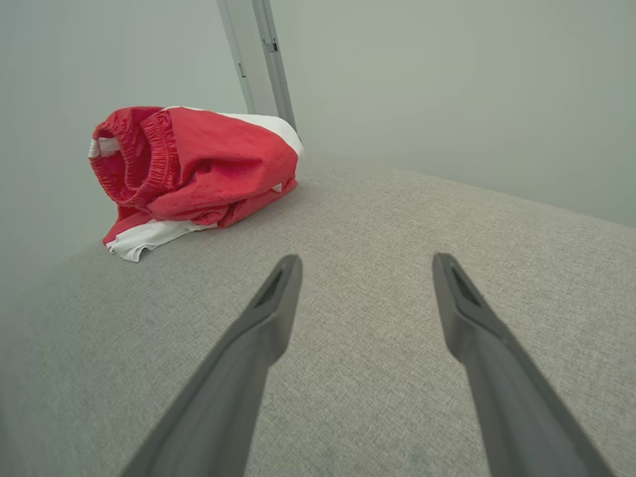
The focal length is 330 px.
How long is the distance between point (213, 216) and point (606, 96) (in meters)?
0.618

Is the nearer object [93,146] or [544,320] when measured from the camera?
[544,320]

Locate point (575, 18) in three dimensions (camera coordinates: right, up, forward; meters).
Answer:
(0.395, 0.342, 0.447)

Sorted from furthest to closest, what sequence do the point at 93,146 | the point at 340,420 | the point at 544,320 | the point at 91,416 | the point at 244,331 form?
the point at 93,146 > the point at 91,416 > the point at 544,320 > the point at 340,420 > the point at 244,331

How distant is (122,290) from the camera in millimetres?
348

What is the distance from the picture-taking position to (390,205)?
0.374 metres

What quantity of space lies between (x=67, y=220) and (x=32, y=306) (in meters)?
0.420

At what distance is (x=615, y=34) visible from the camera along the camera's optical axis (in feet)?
1.381

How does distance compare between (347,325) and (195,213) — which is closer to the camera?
(347,325)

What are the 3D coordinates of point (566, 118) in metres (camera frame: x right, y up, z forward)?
(0.433, 0.211, 0.519)

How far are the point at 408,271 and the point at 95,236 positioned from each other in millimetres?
748

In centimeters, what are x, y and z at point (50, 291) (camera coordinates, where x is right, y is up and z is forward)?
(-29.2, -5.9, 38.2)

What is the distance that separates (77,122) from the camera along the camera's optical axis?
684mm

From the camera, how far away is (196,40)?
802 millimetres

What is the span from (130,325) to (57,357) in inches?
2.73

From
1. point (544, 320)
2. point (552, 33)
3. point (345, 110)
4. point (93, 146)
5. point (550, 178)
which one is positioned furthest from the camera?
point (345, 110)

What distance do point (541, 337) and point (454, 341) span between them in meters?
0.173

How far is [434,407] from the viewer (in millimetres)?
186

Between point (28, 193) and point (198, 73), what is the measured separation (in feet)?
1.451

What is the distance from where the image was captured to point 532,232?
29.8 cm

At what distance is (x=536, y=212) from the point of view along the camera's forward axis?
33.2 centimetres

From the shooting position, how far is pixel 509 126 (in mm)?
595

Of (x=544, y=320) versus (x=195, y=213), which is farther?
(x=195, y=213)
